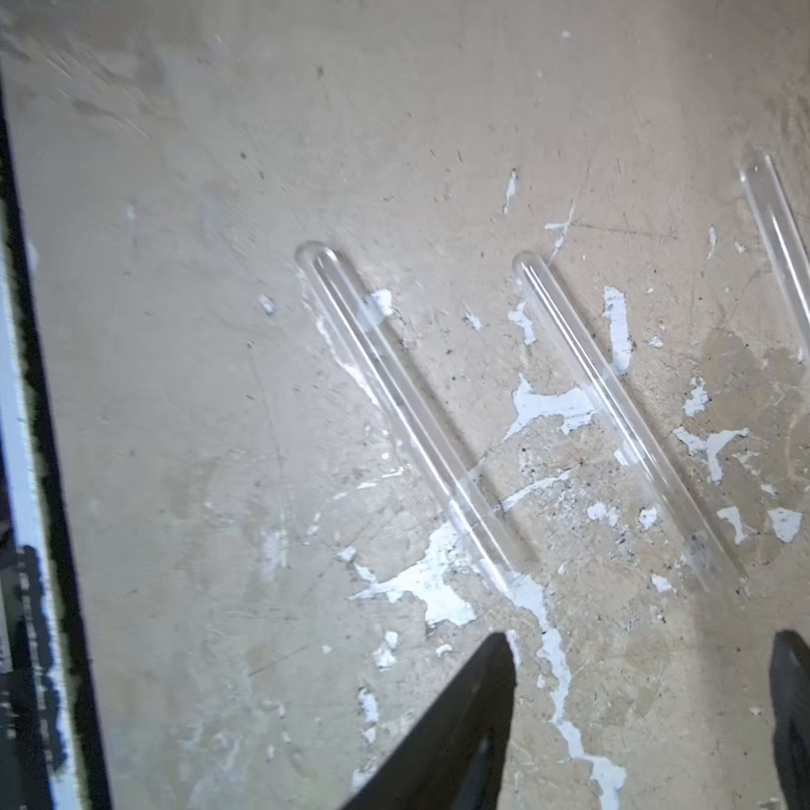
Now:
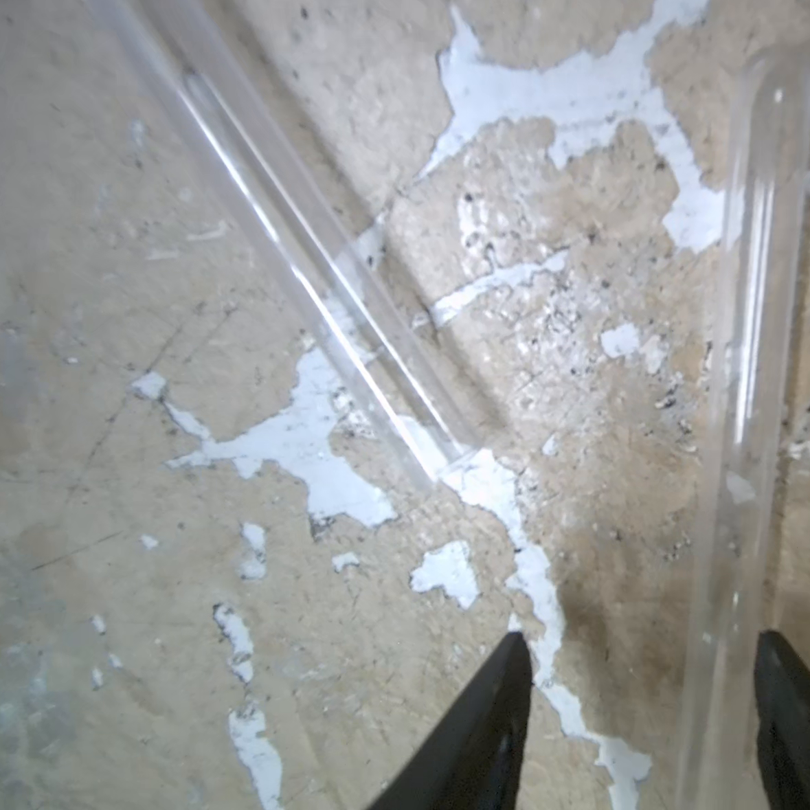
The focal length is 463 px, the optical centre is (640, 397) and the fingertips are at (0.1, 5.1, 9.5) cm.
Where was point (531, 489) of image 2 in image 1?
[551, 595]
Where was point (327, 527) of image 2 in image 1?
[435, 629]
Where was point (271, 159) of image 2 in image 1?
[431, 437]
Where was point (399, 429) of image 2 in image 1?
[483, 564]
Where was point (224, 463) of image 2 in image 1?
[380, 595]
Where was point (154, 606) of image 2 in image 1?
[321, 693]
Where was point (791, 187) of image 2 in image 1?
[671, 436]
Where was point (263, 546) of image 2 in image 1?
[395, 645]
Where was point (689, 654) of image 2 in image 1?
[643, 690]
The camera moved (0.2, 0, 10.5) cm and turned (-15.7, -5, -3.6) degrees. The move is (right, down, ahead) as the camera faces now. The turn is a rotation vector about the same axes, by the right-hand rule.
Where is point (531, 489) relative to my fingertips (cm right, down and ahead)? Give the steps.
Same point in image 1: (551, 595)
Lens distortion: small
Without the rotation = (551, 595) rotated by (15.7, 5, 3.6) degrees = (590, 452)
Shift in x = 590 - 531 = 59 px
Pixels from centre = 590 - 640 = -50 px
Depth = (focal length * move right - pixels from centre * move ahead) / shift = (463 * 0.2 - (-50) * 10.5) / 59 = (92.6 - (-525)) / 59 = 617.6 / 59 = 10.5 cm
Right of the camera = (x - centre x) * depth / focal length = (531 - 640) * 10.5 / 463 = -2.5 cm
Down from the camera = (y - centre y) * depth / focal length = (489 - 397) * 10.5 / 463 = 2.1 cm
Offset = (right, down, depth) - fingertips = (-2.5, 2.1, 10.5) - (0.1, 5.1, 9.5) = (-2.6, -3.0, 1.0) cm
Is that point where the fingertips would close? no
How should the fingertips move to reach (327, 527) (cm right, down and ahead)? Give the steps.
Same point in image 1: (435, 629)
Lens distortion: small
Without the rotation = (435, 629) rotated by (15.7, 5, 3.6) degrees = (488, 471)
Shift in x = 488 - 327 = 161 px
Pixels from centre = 488 - 640 = -152 px
Depth = (focal length * move right - pixels from centre * move ahead) / shift = (463 * 0.2 - (-152) * 10.5) / 161 = (92.6 - (-1596)) / 161 = 1688.6 / 161 = 10.5 cm
Right of the camera = (x - centre x) * depth / focal length = (327 - 640) * 10.5 / 463 = -7.1 cm
Down from the camera = (y - centre y) * depth / focal length = (527 - 397) * 10.5 / 463 = 2.9 cm
Offset = (right, down, depth) - fingertips = (-7.1, 2.9, 10.5) - (0.1, 5.1, 9.5) = (-7.2, -2.2, 1.0) cm
Is that point where the fingertips would close? no
